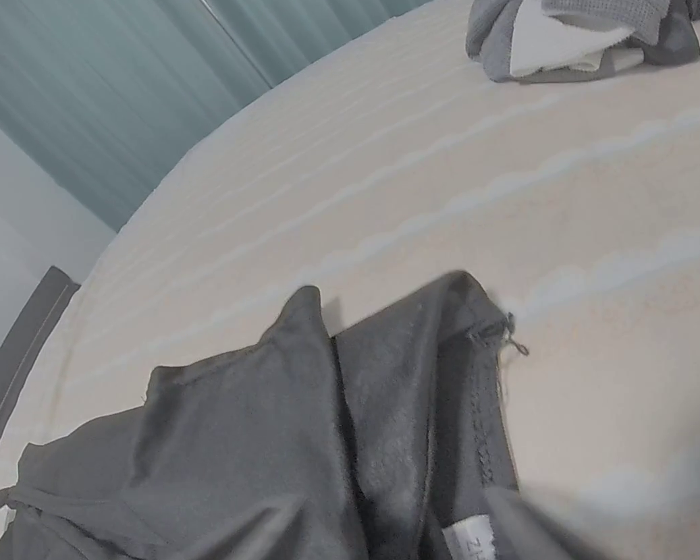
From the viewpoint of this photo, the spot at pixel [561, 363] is 10.5 cm away.
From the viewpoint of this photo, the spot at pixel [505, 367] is 11.6 cm away.
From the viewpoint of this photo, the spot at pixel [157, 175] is 202.7 cm away.
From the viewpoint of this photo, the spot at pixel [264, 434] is 15.2 cm away.
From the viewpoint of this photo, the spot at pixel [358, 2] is 120.2 cm away.
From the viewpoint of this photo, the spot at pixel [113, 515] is 17.7 cm away.
